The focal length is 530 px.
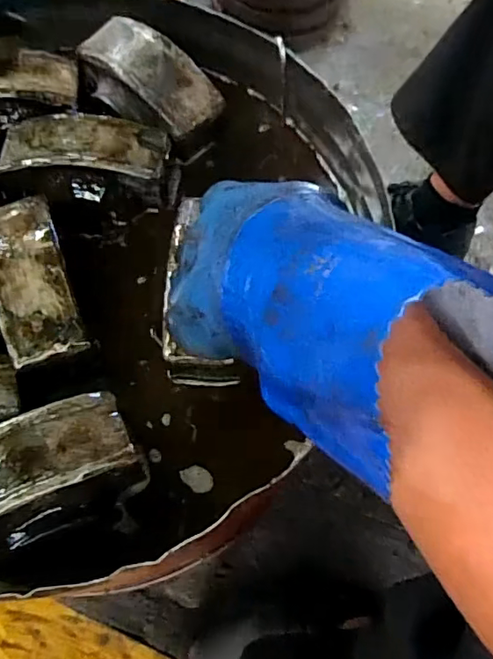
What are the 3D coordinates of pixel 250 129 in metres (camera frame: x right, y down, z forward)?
(0.003, -0.212, 0.568)

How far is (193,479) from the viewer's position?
0.418 m

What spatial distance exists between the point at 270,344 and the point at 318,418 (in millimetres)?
35

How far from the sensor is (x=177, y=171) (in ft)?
1.752

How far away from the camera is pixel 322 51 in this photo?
1.098 metres

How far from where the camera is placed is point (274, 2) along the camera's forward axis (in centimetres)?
98.6

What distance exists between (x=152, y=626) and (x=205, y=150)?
570mm

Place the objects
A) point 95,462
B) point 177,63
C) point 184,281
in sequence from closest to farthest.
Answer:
point 184,281, point 95,462, point 177,63

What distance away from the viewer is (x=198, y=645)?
2.051 feet

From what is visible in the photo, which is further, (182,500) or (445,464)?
(182,500)

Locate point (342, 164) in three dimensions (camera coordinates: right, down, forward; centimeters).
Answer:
(9.0, -15.8, 52.2)

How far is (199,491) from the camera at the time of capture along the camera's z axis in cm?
41.4

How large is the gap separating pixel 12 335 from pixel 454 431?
33.8cm

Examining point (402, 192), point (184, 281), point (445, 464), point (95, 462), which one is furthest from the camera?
point (402, 192)

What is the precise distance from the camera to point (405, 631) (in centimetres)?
43.0

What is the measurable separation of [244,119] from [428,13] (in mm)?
798

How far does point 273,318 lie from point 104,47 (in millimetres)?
453

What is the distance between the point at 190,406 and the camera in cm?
44.0

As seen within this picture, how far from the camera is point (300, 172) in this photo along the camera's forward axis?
21.72 inches

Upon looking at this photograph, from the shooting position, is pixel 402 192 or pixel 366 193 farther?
pixel 402 192

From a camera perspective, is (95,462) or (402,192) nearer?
(95,462)

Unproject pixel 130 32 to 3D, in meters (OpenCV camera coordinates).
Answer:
(-0.117, -0.295, 0.523)

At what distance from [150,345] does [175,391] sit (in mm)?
51
